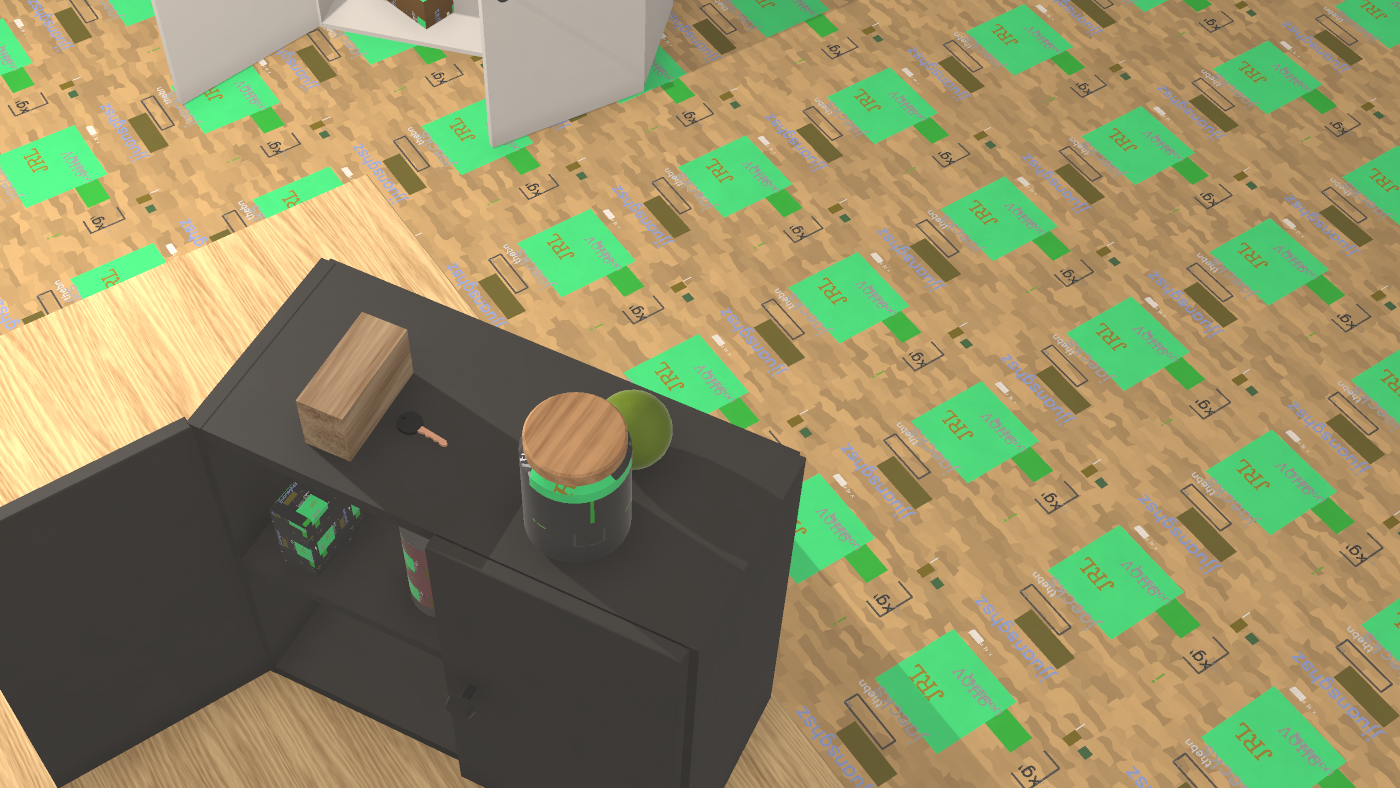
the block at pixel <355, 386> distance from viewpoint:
5 ft
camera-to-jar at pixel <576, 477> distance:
4 ft
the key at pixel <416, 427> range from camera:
5 ft
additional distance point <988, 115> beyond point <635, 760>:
6 ft
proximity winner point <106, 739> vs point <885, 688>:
point <106, 739>
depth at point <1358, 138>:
11 ft
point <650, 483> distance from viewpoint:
5 ft
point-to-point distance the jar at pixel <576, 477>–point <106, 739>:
2 ft
